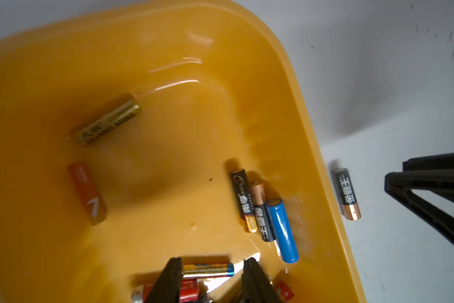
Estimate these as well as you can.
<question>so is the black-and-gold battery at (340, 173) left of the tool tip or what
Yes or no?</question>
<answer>No.</answer>
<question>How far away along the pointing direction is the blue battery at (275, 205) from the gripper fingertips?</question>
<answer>Still 5.3 centimetres.</answer>
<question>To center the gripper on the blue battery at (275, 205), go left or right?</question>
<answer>Right.</answer>
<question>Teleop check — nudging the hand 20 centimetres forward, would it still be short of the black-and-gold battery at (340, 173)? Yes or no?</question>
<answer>No.</answer>
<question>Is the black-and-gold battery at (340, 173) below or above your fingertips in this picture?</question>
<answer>The black-and-gold battery at (340, 173) appears above the fingertips in the picture.</answer>
